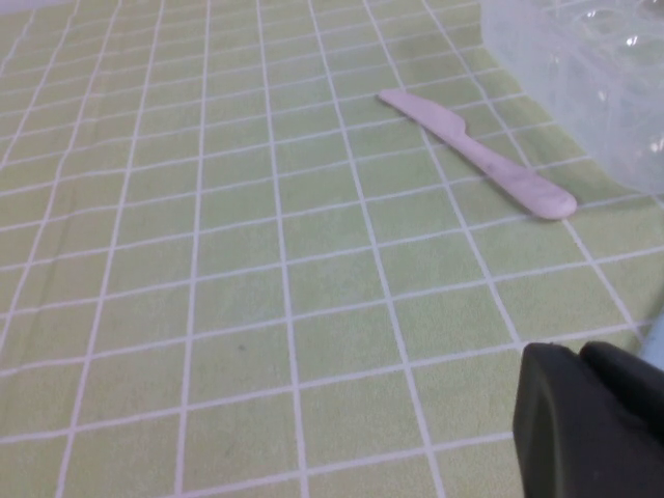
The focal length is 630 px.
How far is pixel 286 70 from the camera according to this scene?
496mm

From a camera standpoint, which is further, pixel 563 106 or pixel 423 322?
pixel 563 106

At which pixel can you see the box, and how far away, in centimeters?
[581,73], 32.8 centimeters

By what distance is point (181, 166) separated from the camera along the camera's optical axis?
0.412m

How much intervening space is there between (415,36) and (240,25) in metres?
0.167

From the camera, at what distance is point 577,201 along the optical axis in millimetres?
329

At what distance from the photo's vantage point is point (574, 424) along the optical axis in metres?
0.084

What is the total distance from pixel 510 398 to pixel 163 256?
19.7cm

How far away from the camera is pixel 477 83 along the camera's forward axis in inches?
17.17

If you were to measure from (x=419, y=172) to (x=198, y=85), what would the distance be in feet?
0.712

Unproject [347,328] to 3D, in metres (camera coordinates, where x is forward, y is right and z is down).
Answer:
(0.289, 0.006, 0.034)

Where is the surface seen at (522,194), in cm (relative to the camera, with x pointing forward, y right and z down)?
(33.2, 9.9, -3.2)

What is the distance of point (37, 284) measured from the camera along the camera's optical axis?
0.343 m

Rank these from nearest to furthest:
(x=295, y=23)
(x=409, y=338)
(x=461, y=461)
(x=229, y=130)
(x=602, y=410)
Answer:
(x=602, y=410) < (x=461, y=461) < (x=409, y=338) < (x=229, y=130) < (x=295, y=23)

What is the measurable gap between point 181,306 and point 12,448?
0.309ft

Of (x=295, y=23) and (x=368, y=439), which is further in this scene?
(x=295, y=23)

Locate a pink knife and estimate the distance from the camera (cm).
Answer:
[476,153], 36.9 cm

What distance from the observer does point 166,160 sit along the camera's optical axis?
42.0 centimetres

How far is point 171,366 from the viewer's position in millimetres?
287
